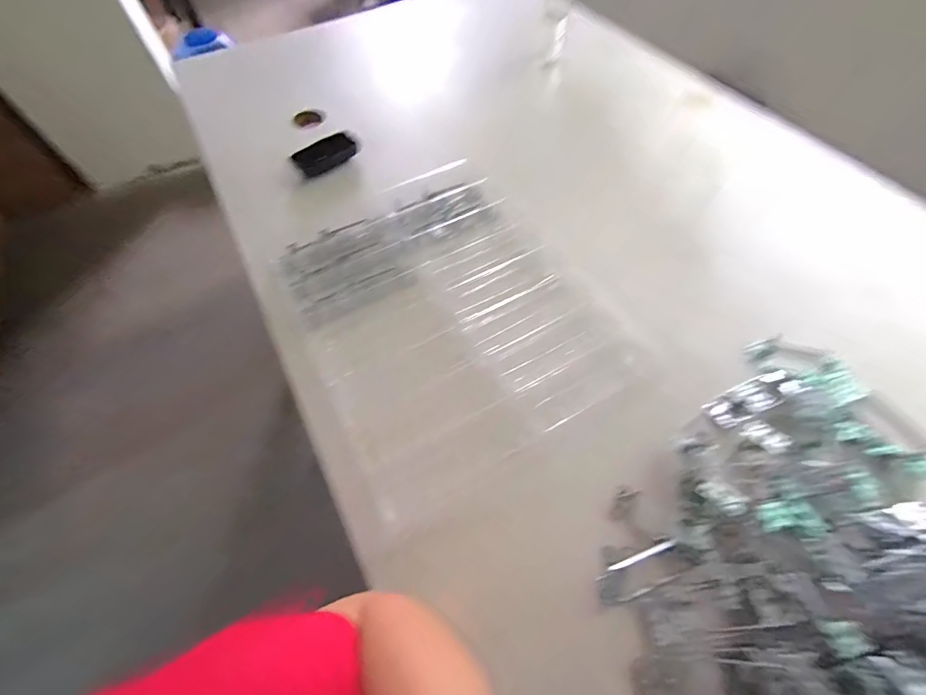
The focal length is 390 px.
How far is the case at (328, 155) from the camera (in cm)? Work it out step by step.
Edge pixels: (297, 169), (355, 139)
Physical span ≈ 10.8 cm
Span in the image = √((355 - 297)² + (169 - 139)²) = 65 px
Distance from the camera = focal length × physical span / span in the image = 390 × 10.8 / 65 = 64.8 cm
